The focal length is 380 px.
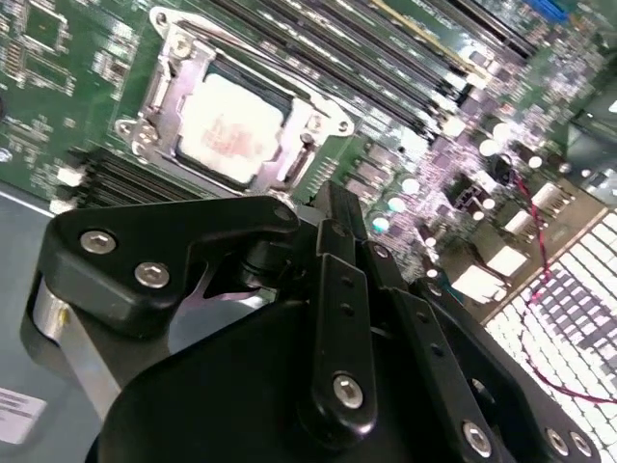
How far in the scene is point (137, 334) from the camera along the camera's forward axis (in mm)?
71

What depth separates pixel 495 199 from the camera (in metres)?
0.21

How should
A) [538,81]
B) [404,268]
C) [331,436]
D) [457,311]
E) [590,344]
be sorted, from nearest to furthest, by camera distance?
[331,436] → [457,311] → [590,344] → [538,81] → [404,268]

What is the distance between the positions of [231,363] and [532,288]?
0.580 ft

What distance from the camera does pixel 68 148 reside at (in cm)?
19.8

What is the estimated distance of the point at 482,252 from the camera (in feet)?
0.67

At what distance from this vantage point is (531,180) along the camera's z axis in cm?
19.6

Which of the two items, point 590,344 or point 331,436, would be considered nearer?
point 331,436

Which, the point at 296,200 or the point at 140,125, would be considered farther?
the point at 296,200

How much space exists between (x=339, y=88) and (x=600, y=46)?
0.384ft

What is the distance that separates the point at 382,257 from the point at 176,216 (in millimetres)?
65

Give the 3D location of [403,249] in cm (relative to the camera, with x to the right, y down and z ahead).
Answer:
(5.7, 1.2, 22.6)

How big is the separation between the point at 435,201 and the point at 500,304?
65 mm

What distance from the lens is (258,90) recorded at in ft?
0.58

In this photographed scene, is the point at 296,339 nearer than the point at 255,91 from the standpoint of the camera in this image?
Yes

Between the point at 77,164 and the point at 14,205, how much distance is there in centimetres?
5.2

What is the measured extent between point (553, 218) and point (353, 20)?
0.457ft

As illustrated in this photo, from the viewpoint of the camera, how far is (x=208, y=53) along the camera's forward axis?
0.17 m

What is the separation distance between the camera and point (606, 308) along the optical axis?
151 millimetres

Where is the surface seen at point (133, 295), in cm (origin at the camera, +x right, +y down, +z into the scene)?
(-3.0, 1.2, 6.6)

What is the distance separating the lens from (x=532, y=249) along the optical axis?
7.76 inches

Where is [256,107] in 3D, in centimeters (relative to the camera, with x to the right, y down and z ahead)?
(-2.4, -5.6, 17.8)

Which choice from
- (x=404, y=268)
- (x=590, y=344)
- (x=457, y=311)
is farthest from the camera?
(x=404, y=268)
